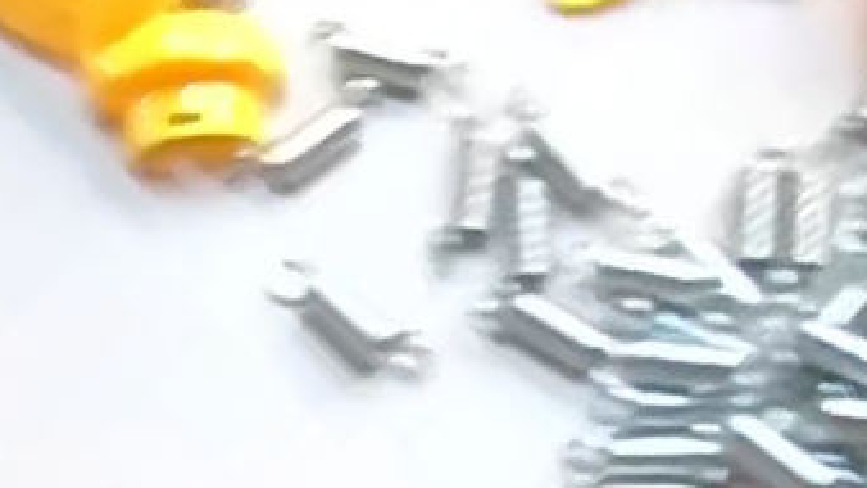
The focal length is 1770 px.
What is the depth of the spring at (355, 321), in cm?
28.0
